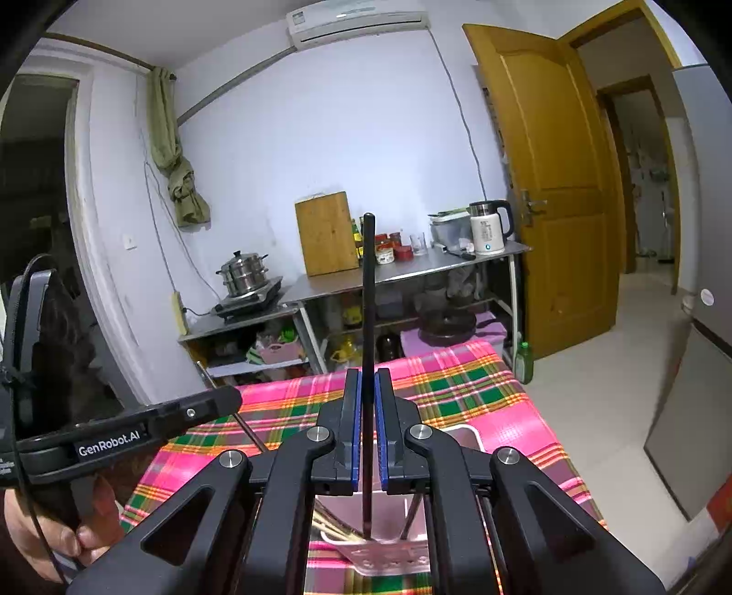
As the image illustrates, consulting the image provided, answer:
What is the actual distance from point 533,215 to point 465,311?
0.625 meters

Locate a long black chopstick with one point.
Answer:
[368,320]

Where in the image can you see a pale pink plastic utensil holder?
(389, 556)

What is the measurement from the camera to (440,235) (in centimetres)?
147.7

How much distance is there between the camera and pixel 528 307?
134.3cm

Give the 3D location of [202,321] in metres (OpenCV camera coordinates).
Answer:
(-0.938, 0.077, 1.443)

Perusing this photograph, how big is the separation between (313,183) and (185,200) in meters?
0.827

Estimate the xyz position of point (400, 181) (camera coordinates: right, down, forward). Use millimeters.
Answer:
(203, -726, 1492)

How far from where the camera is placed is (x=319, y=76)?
1264mm

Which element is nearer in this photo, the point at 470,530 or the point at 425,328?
the point at 470,530

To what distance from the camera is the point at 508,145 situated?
107.5 centimetres

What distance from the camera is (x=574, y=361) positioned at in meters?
1.318

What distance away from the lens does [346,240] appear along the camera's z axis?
1.540 m

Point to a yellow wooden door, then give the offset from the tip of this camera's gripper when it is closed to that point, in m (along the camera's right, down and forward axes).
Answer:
[558, 183], offset (1.012, -0.685, 0.979)

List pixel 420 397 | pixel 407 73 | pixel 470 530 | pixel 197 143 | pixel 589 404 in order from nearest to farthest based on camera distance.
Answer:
1. pixel 470 530
2. pixel 420 397
3. pixel 589 404
4. pixel 407 73
5. pixel 197 143

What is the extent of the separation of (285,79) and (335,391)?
1.784 metres

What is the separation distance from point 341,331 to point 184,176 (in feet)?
4.533

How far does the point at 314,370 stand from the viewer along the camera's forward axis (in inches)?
54.40

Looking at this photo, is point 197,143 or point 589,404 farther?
point 197,143

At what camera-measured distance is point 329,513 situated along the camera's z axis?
0.671ft
